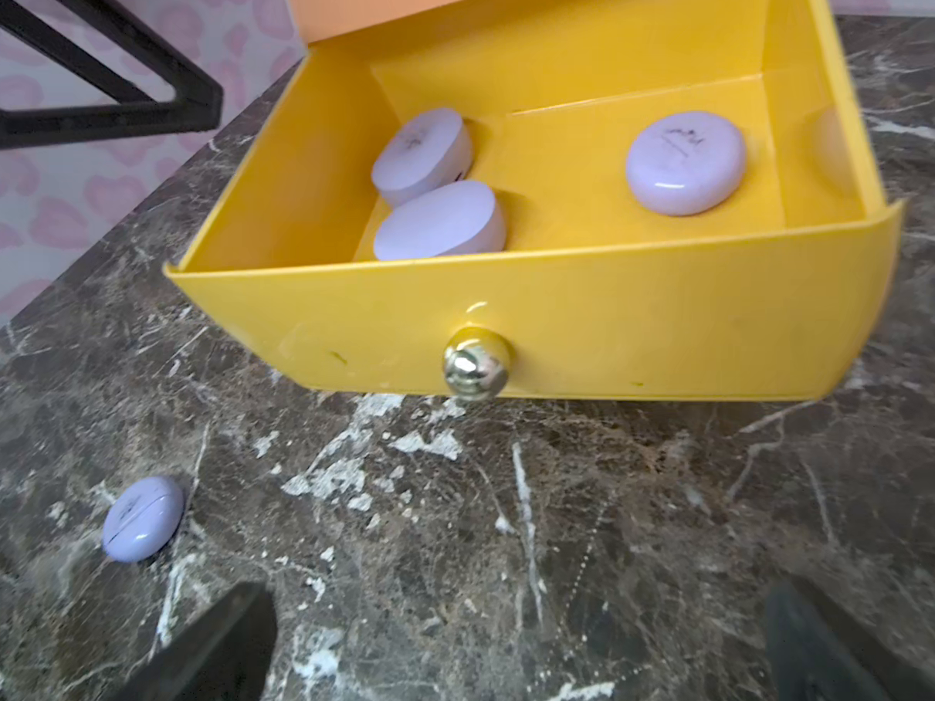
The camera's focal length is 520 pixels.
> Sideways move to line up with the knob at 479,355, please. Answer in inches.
Left: 0.4 in
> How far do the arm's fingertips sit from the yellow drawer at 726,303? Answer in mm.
87 mm
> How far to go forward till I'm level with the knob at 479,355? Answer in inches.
3.0 in
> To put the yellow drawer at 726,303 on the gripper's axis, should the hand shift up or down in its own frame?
Up
